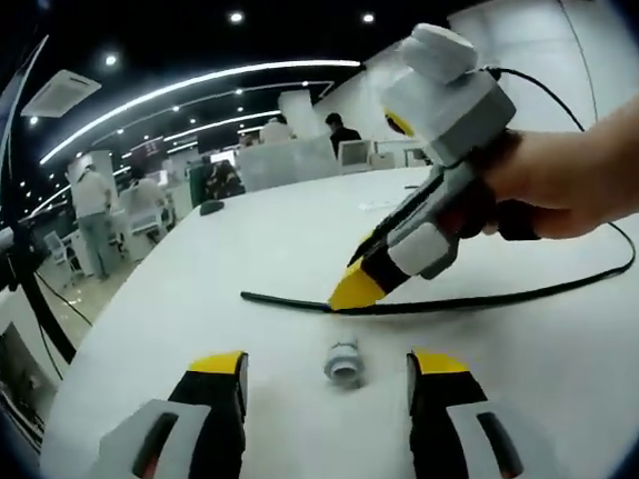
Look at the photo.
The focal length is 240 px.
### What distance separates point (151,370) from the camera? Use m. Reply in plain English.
Point (151,370) sits about 0.13 metres away.

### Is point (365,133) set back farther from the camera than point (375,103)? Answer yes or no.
yes

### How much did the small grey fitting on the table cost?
The photo doesn't show its price, so I can't tell.

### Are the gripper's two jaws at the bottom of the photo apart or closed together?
The two jaws are apart, with a gap between them.

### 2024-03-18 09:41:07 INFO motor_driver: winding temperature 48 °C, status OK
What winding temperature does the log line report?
48 °C

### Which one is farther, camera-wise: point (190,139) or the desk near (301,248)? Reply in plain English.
Point (190,139) lies farther out.

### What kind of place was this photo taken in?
It was taken in a large indoor workspace with a dark ceiling and bright strip lights.

